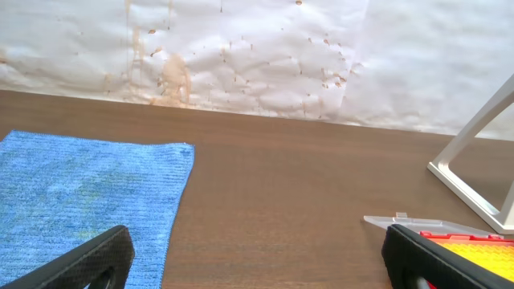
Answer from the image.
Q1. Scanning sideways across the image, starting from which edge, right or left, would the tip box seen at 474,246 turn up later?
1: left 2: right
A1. 1

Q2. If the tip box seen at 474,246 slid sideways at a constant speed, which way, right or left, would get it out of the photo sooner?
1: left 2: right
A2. 2

